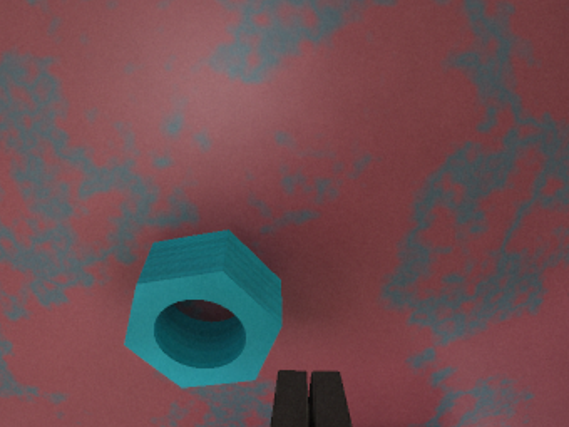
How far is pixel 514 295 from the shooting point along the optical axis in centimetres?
14.0

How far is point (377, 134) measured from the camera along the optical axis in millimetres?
115

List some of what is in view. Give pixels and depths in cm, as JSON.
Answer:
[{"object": "nut", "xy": [198, 340], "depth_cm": 13.3}]

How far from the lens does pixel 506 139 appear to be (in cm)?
11.6

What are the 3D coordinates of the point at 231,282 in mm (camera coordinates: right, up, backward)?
(-13, -16, -110)

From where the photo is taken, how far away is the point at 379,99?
0.364 feet

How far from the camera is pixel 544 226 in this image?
129 millimetres

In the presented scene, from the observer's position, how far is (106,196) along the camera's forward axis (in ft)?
0.397

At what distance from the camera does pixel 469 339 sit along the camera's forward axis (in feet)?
0.488

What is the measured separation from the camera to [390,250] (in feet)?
0.430
